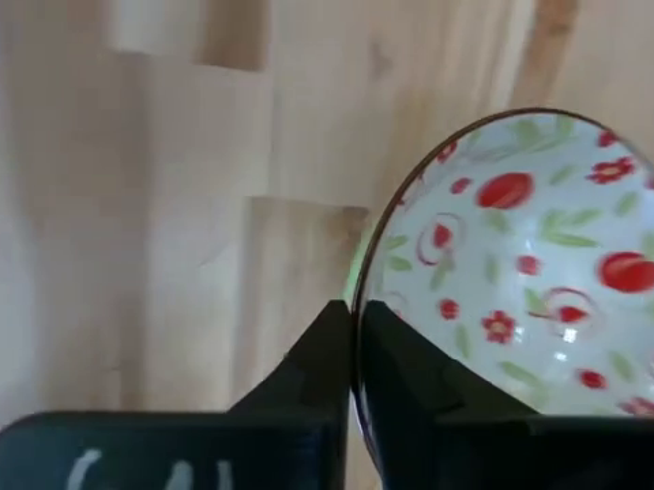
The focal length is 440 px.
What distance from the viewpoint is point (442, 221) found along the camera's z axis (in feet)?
0.46

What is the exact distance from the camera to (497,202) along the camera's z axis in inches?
5.68

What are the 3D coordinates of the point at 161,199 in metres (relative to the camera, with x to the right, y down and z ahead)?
(-0.057, -0.016, 0.150)

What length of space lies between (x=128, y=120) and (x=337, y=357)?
0.11 meters

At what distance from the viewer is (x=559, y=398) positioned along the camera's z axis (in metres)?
0.15

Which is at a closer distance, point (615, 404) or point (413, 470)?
point (413, 470)

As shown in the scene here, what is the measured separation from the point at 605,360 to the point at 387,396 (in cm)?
11.2

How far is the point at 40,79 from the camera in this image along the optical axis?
13.1 centimetres

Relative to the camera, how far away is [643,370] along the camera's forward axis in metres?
0.15

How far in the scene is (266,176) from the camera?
0.504 feet

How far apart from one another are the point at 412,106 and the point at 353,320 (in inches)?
3.61

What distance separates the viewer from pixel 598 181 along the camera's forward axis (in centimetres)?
14.2

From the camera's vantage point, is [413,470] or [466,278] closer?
[413,470]

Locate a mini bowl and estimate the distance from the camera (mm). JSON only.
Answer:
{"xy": [536, 259], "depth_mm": 153}

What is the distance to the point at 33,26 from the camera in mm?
127

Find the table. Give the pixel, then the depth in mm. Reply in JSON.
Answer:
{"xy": [87, 204], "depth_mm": 146}

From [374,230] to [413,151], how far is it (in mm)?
32

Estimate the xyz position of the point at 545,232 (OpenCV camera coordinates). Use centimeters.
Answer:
(7.4, -0.4, 15.0)

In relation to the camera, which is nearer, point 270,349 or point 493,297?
point 493,297
